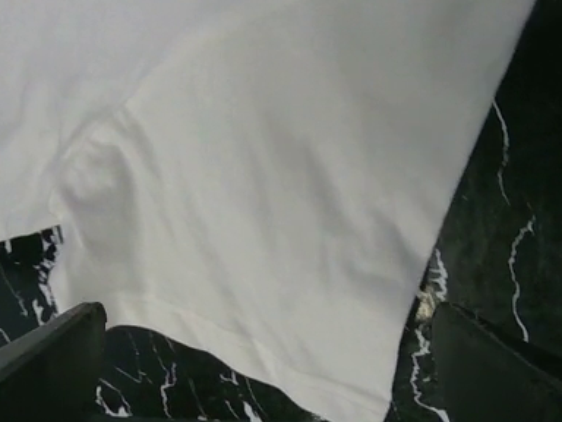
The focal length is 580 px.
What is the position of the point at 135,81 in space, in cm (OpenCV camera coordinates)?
(-6.3, -5.5, 24.9)

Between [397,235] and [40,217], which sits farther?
[40,217]

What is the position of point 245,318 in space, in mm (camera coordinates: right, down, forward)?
(-17, 51, 267)

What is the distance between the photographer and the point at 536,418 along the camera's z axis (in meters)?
0.093

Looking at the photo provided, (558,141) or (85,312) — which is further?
(558,141)

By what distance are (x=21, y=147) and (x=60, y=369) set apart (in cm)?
21.0

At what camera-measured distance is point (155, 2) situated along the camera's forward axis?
0.753ft

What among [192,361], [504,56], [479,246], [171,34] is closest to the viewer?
[504,56]

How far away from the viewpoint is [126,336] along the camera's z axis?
0.316m

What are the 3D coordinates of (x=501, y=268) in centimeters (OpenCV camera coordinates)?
(7.8, 2.1, 20.2)

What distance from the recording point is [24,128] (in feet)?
0.958

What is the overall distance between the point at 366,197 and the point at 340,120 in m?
0.030

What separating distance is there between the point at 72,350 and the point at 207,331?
15.7 cm

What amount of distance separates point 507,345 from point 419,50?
0.363 feet

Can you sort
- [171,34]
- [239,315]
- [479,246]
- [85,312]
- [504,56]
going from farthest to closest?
[239,315] → [171,34] → [479,246] → [504,56] → [85,312]

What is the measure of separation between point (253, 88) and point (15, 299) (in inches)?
9.00

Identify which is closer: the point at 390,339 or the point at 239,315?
the point at 390,339

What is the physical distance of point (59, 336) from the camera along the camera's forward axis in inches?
4.71

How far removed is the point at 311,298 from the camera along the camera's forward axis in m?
0.245

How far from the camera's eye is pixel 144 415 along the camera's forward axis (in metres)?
0.335

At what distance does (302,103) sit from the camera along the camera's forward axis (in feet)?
0.708

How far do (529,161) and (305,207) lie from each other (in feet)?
0.277

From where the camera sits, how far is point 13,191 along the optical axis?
314 millimetres
